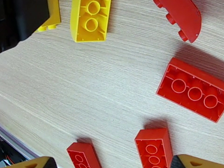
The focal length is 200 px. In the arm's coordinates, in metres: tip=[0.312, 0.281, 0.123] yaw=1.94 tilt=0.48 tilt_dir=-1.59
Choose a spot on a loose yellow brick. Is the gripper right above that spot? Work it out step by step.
Loose yellow brick: at (91, 6)
Where the gripper would land: (159, 97)
Offset right in the image: about -0.066 m
Offset up in the image: about 0.077 m
Image right, in the arm's axes = (cos(yaw), sin(yaw)) = (cos(1.94), sin(1.94)) = (-0.361, 0.933)
Image up, in the arm's axes = (-sin(yaw), cos(yaw)) = (-0.933, -0.361)
Move = offset right * image right + offset up * image up = -0.066 * (-0.361, 0.933) + 0.077 * (-0.933, -0.361) = (-0.048, -0.089) m
Target = tip + move = (0.312, 0.281) + (-0.048, -0.089) = (0.264, 0.192) m
Distance to move = sqrt((-0.048)^2 + (-0.089)^2) = 0.101 m
Lined up (within 0.02 m)? 0.101 >= 0.02, so no
